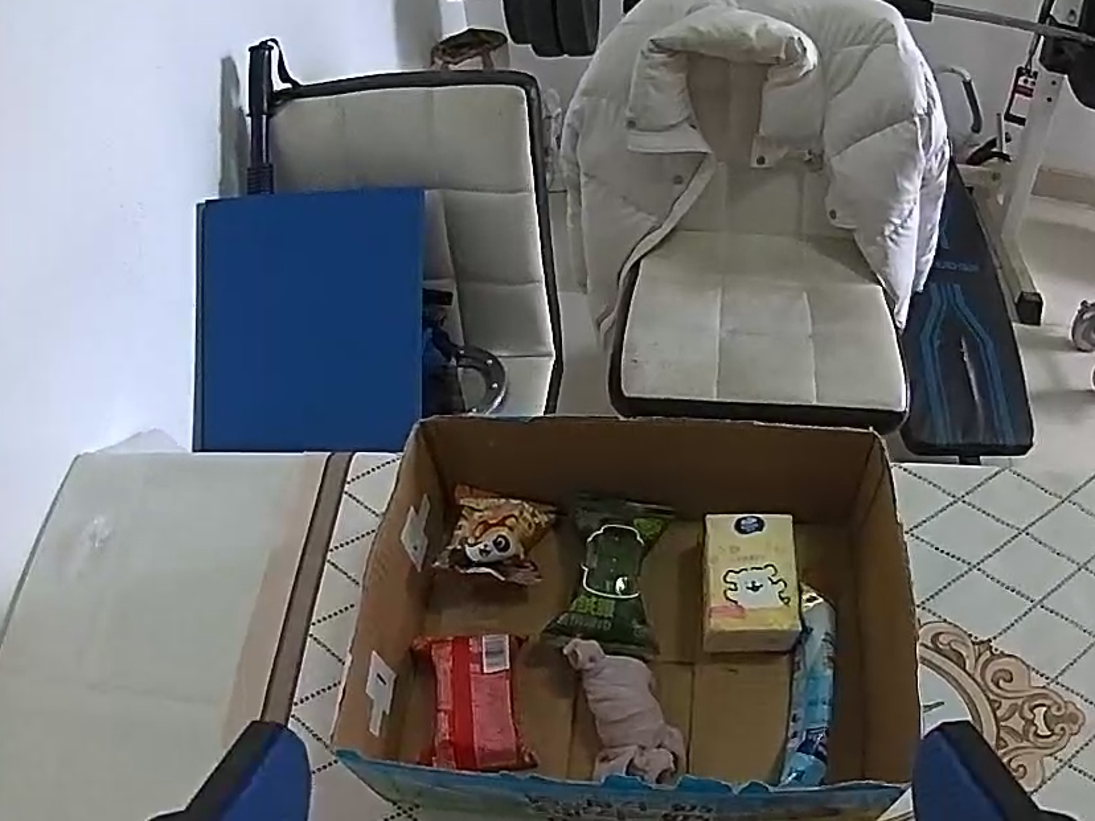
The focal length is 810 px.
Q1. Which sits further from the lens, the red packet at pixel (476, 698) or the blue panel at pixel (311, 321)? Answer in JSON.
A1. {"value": "blue panel"}

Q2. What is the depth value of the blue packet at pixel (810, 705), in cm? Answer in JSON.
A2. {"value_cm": 51.6}

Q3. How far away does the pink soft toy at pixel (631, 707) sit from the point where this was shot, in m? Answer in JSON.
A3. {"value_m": 0.506}

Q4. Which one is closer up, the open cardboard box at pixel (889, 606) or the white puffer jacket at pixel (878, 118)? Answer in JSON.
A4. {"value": "open cardboard box"}

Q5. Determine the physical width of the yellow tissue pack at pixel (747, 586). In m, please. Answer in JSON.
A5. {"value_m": 0.066}

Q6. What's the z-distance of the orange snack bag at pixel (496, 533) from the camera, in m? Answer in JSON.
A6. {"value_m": 0.579}

